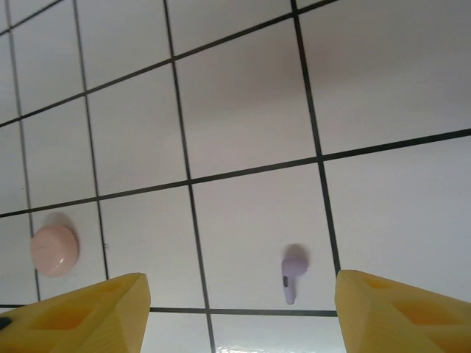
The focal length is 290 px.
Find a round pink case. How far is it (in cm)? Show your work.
Position in the image: (54, 250)
Endpoints: (54, 224), (54, 276)
Size in the image = 276 - 224 = 52 px
Physical size ≈ 4.9 cm
Depth = focal length · physical size / size in the image = 290 · 4.9 / 52 = 27.3 cm
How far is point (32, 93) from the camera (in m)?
0.301
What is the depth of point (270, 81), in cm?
20.2
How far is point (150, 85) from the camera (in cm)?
24.2
